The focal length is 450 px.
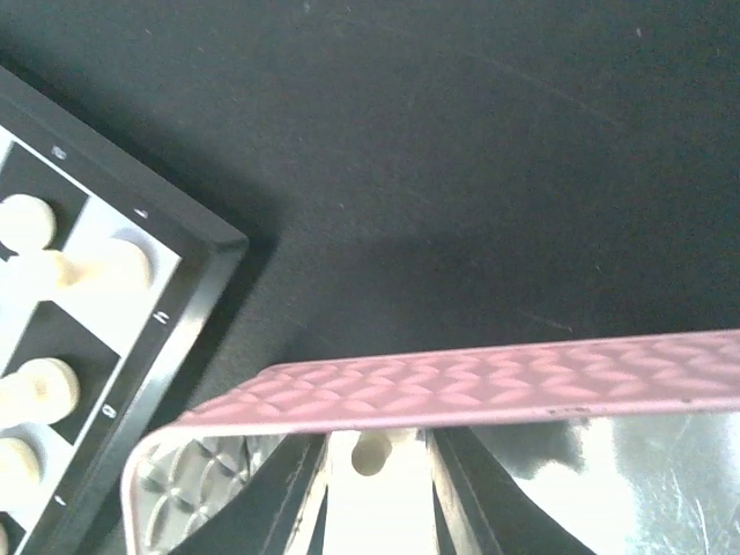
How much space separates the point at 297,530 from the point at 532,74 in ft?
0.358

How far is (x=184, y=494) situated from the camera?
94 mm

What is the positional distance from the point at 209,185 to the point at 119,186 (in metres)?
0.023

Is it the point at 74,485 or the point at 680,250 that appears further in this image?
the point at 74,485

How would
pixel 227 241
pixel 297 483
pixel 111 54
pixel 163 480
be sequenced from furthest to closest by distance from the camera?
pixel 111 54, pixel 227 241, pixel 163 480, pixel 297 483

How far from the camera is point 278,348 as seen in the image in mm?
127

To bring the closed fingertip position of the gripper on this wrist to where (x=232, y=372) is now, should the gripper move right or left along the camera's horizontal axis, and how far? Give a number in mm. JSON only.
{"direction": "left", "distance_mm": 41}

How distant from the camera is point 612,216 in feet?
0.349

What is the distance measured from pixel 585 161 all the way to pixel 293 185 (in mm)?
75

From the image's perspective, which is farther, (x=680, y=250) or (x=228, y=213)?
(x=228, y=213)

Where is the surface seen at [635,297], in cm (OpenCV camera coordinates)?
(6.4, 0.4, 10.6)

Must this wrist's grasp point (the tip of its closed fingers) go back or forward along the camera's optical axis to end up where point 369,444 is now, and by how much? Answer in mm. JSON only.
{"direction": "forward", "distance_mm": 20}

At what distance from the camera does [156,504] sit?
0.087 metres

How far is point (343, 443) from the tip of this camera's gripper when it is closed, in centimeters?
2.5

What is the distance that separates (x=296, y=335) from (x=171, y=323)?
33 mm

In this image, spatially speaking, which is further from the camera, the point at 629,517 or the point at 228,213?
the point at 228,213

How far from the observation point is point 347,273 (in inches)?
4.80

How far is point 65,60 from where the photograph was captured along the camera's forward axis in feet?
0.463

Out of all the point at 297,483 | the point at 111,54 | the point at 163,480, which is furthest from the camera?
the point at 111,54

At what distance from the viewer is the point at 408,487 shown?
0.374 feet

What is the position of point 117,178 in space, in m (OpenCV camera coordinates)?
(-0.066, -0.027, 0.119)

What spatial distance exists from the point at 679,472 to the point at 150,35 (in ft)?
0.599

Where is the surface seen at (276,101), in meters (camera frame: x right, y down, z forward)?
(-0.025, -0.049, 0.125)

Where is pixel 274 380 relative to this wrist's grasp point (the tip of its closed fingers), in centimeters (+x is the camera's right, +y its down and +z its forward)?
(-2.4, -0.9, 1.0)

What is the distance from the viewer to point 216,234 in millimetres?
114

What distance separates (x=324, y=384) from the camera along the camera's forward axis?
0.097m

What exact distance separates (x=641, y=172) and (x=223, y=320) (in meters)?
0.115
